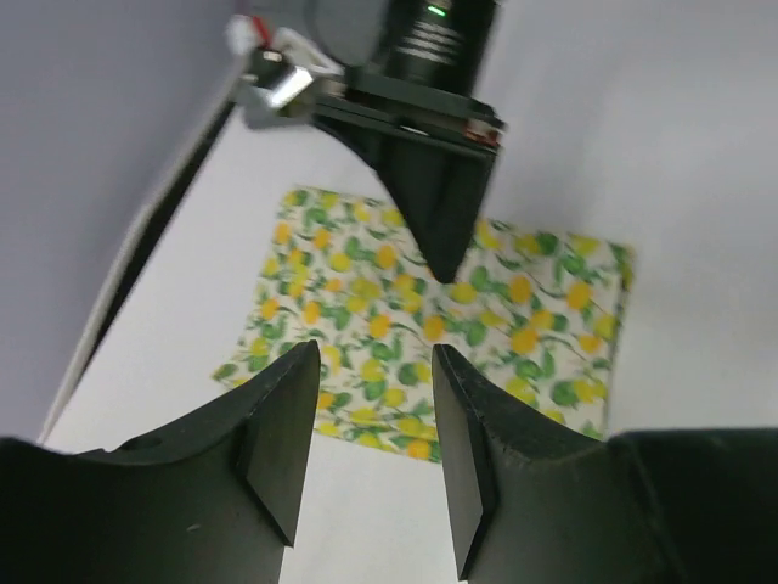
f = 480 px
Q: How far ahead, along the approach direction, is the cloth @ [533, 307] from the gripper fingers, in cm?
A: 15.4
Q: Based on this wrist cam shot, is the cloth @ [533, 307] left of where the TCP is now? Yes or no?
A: no
